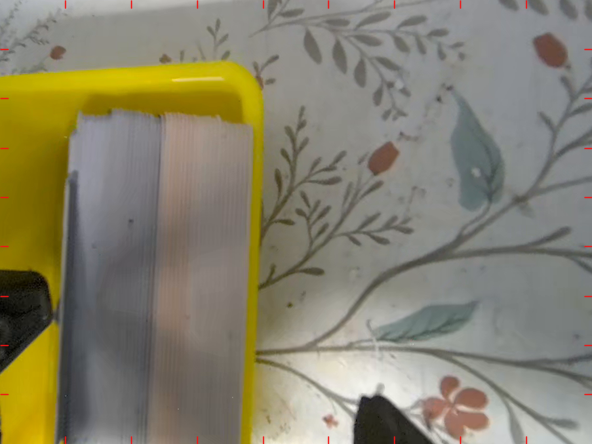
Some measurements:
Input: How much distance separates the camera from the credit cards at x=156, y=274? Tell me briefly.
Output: I'd estimate 10.7 cm.
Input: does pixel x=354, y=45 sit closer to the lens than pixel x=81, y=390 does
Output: no
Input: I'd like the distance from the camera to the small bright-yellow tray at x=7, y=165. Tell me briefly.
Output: 13.0 cm from the camera.
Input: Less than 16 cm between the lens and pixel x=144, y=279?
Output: yes
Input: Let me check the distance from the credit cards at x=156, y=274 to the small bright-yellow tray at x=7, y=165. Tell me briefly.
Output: They're about 7.2 cm apart.
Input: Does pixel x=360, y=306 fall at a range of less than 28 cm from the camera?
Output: yes
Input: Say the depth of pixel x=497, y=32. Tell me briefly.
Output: Around 14.1 cm.
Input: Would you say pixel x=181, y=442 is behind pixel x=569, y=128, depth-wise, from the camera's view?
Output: no
